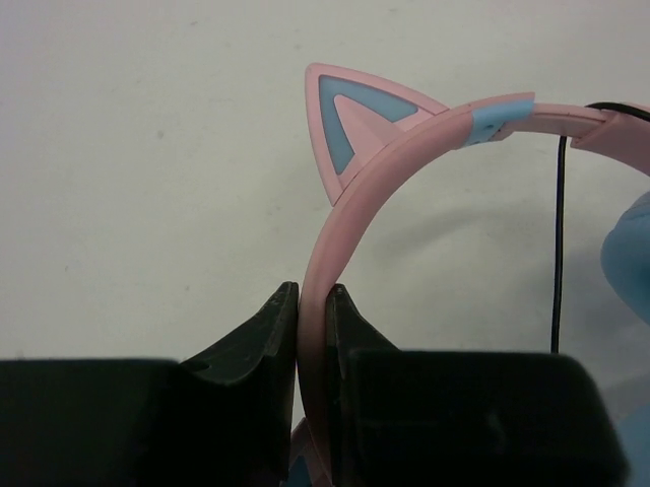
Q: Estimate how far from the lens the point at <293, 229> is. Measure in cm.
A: 28.6 centimetres.
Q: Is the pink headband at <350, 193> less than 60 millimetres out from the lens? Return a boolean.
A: False
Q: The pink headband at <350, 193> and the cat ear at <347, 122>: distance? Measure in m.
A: 0.028 metres.
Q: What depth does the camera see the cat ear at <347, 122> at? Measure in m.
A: 0.136 metres.
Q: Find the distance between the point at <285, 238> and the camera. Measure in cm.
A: 28.6 centimetres.
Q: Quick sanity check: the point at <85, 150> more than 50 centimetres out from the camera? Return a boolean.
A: False
